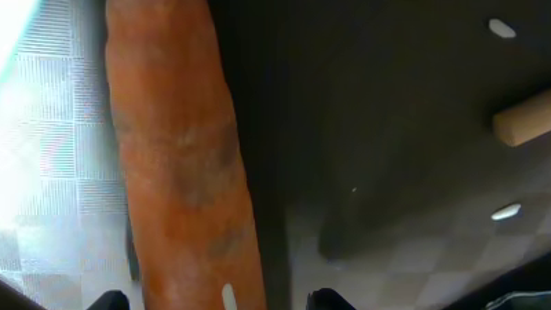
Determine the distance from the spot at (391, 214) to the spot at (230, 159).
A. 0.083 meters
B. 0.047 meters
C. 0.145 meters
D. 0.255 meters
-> B. 0.047 meters
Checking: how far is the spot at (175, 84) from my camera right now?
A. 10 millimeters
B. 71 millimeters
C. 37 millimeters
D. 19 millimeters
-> B. 71 millimeters
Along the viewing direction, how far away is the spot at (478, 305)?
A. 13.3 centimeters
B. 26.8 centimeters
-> A. 13.3 centimeters
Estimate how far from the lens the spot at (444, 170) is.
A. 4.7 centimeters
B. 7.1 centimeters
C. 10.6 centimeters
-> C. 10.6 centimeters
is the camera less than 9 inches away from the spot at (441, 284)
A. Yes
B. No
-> A. Yes
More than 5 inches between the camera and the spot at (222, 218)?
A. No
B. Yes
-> A. No
